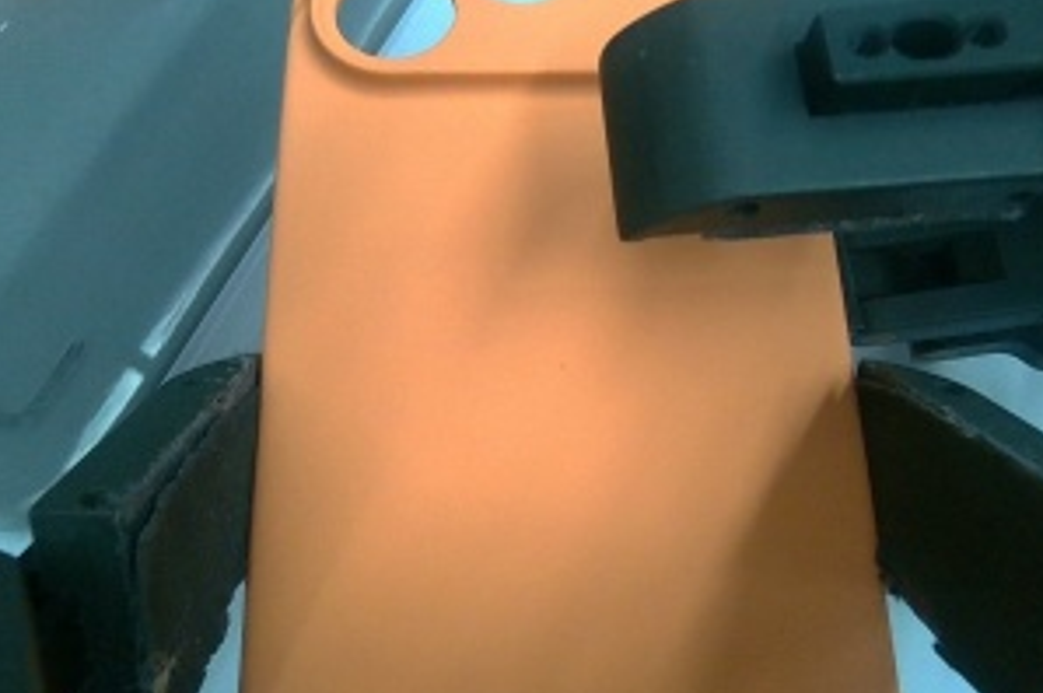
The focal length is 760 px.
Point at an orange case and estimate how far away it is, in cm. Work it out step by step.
Pixel: (565, 589)
Edges: (267, 353), (848, 353)
Apparent size = 848 - 267 = 581 px
True size ≈ 6.9 cm
Depth = focal length × true size / apparent size = 760 × 6.9 / 581 = 9.0 cm
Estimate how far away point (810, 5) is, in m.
0.065
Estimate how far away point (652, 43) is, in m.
0.066
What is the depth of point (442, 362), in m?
0.089
